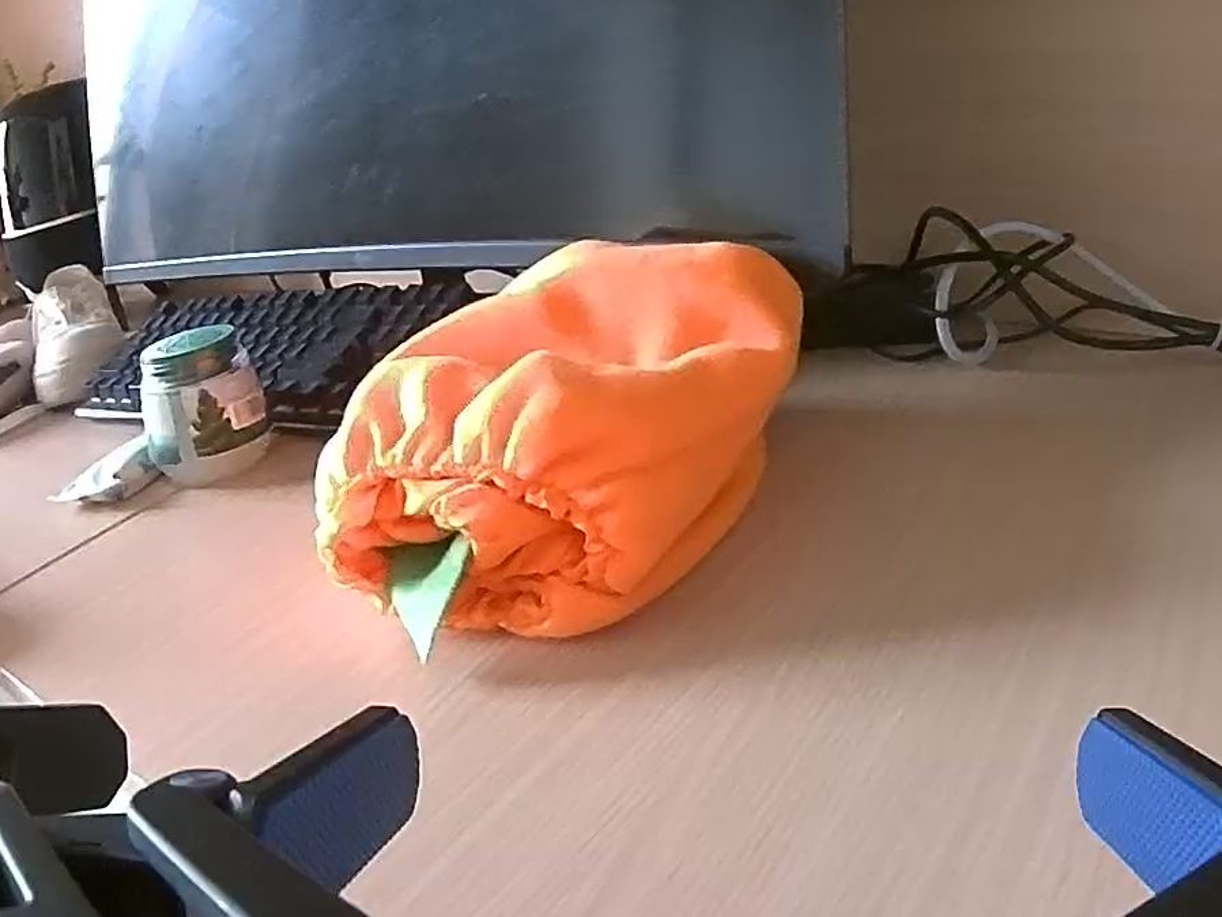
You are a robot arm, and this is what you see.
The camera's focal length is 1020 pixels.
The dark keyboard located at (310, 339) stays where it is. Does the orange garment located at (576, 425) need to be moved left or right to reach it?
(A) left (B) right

A

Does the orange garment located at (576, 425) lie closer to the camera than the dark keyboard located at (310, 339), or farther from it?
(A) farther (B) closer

B

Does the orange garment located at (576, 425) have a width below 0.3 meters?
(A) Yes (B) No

A

